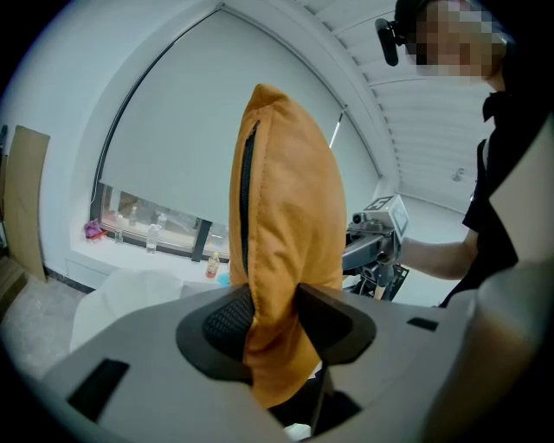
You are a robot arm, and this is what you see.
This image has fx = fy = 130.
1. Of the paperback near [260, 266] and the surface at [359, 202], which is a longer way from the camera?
I can't answer that: there isn't a paperback in the photo.
2. Point to an orange cushion.
[286, 243]
